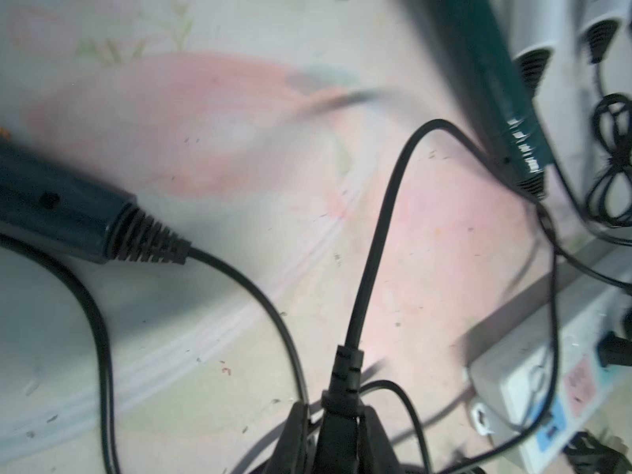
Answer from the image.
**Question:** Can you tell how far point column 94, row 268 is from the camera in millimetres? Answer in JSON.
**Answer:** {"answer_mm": 125}

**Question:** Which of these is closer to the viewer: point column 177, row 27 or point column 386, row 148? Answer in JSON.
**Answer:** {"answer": "point column 177, row 27"}

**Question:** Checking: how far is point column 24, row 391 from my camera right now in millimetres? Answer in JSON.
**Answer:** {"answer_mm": 116}

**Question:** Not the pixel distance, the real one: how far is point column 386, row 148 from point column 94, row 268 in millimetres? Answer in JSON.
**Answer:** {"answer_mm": 171}

